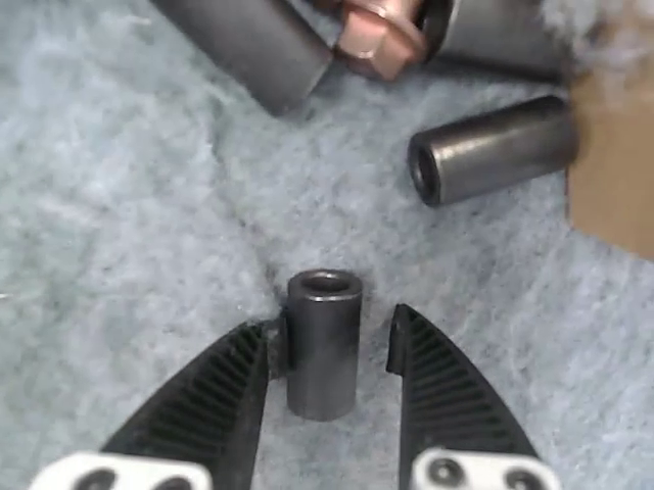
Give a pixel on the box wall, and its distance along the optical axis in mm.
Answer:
(613, 175), 109 mm

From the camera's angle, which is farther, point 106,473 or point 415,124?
point 415,124

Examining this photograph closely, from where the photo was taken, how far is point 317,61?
0.310 feet

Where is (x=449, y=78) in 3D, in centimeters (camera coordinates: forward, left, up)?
(11.5, -2.8, 4.2)

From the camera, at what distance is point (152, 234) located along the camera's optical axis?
0.109m

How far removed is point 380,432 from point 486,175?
0.084 metres

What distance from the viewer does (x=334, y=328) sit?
0.369 ft

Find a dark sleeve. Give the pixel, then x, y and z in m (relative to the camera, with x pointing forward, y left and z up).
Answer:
[323,352], at (0.114, 0.004, -0.027)

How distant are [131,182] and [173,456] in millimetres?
60

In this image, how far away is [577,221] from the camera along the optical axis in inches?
5.04

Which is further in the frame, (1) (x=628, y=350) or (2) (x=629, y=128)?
(1) (x=628, y=350)

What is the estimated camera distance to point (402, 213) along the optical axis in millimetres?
122

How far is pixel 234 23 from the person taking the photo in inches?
3.51

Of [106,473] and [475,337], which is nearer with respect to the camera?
[106,473]

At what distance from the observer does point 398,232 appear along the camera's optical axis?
12.4 cm

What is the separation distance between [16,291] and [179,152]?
0.049m

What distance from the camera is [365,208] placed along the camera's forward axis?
0.120 meters

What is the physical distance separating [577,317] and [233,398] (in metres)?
0.109

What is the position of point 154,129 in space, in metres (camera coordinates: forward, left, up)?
(0.103, 0.041, 0.026)
